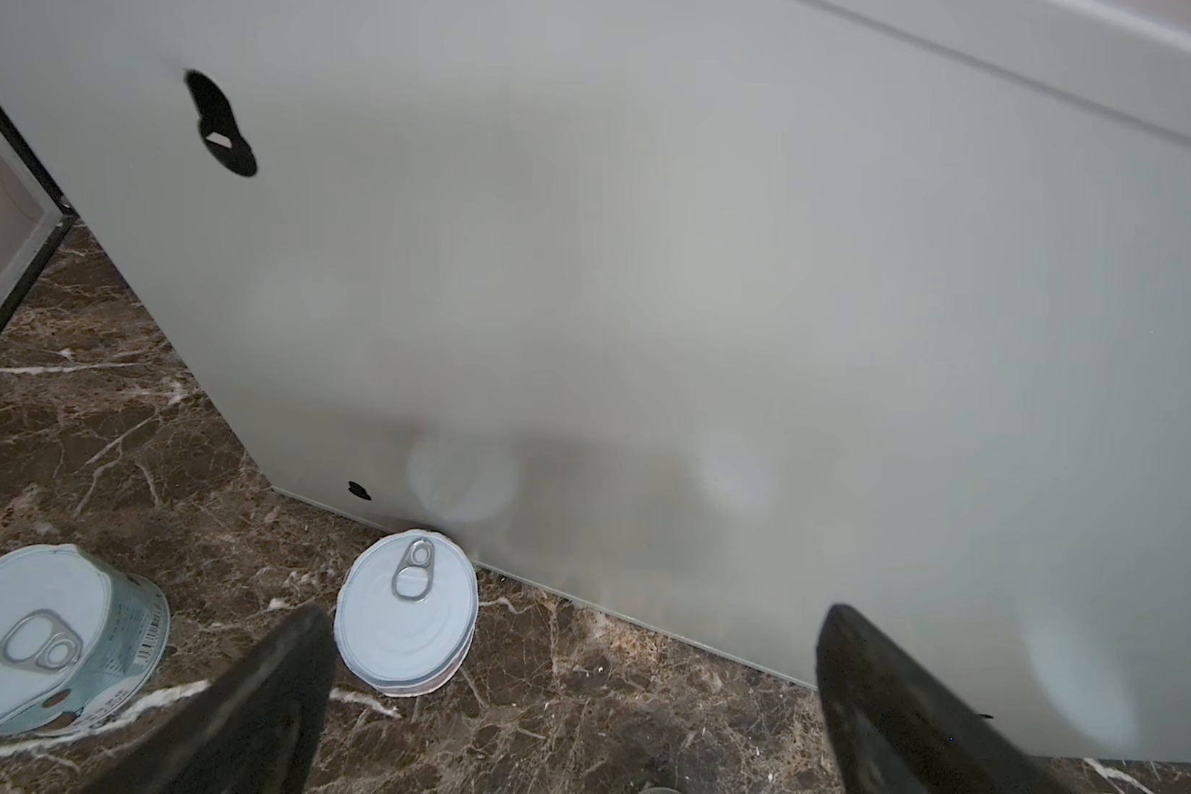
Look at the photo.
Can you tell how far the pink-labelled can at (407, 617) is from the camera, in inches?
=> 10.4in
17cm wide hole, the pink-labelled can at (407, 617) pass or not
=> yes
